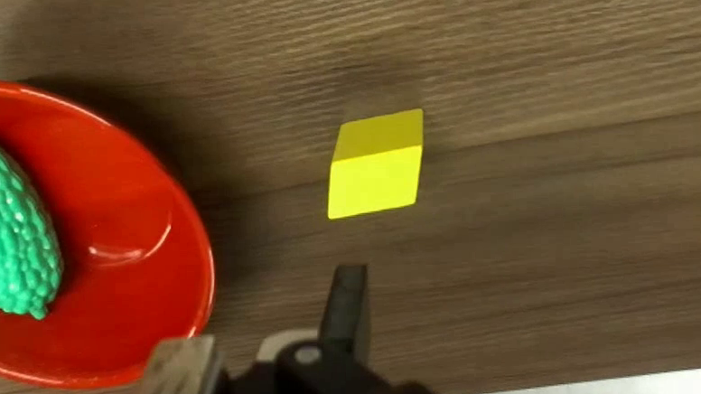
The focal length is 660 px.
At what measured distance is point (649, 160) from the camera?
30.1 centimetres

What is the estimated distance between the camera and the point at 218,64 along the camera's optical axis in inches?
12.06

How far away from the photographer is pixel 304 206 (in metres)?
0.338

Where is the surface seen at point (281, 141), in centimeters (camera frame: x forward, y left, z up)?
(32.1, 3.2, 2.6)

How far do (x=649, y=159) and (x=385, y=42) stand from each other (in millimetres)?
136

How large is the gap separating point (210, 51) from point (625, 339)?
26.5cm

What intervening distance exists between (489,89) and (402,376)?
0.184m

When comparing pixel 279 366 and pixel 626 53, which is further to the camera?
pixel 626 53

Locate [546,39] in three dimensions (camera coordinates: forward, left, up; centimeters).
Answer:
(28.0, -8.5, 6.8)

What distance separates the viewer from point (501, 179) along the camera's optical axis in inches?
12.45

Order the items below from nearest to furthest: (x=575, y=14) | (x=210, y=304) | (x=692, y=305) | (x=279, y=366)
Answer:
1. (x=279, y=366)
2. (x=575, y=14)
3. (x=210, y=304)
4. (x=692, y=305)

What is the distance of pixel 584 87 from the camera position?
11.35 inches

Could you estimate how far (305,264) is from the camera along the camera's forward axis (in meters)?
0.356

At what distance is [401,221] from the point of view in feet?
1.102

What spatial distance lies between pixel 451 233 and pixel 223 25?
5.71 inches

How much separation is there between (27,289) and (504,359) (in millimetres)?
248

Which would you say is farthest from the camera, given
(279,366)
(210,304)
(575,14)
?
(210,304)

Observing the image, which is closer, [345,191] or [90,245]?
[345,191]

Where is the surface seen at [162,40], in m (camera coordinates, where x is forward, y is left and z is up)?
(0.304, 0.081, 0.068)

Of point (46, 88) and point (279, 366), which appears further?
point (46, 88)

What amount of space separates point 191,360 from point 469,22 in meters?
0.211

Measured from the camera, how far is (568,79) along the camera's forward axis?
0.943ft

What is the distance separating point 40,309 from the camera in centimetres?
34.9
